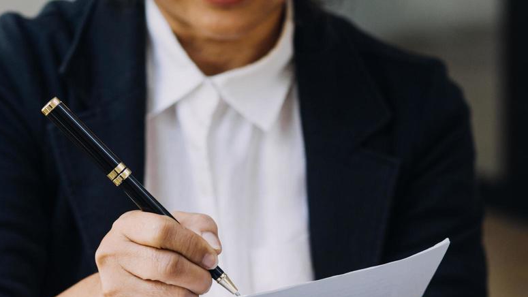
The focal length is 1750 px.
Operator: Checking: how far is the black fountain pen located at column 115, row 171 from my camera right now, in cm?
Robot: 97.3
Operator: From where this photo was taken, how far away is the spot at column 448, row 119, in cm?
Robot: 120.2
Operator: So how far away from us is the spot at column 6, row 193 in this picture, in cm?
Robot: 109.7
